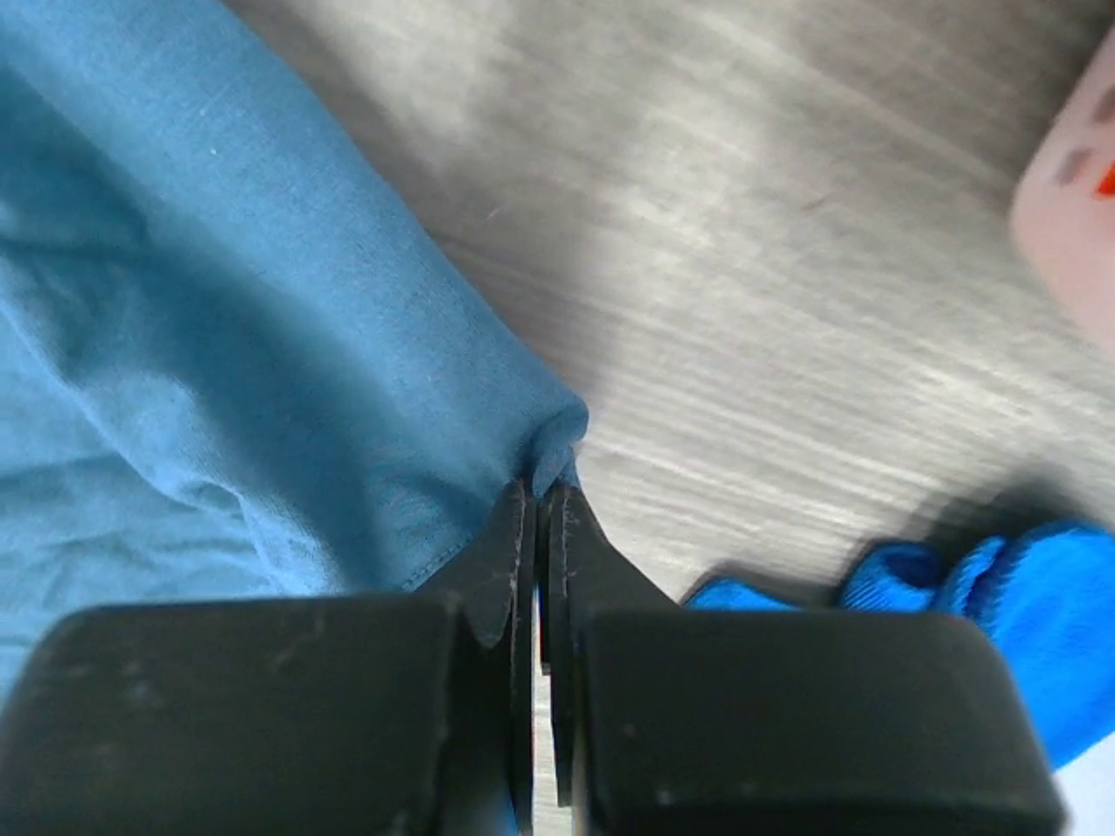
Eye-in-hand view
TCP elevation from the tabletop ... 21 millimeters
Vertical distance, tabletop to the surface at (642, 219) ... 0 millimeters
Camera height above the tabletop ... 139 millimeters
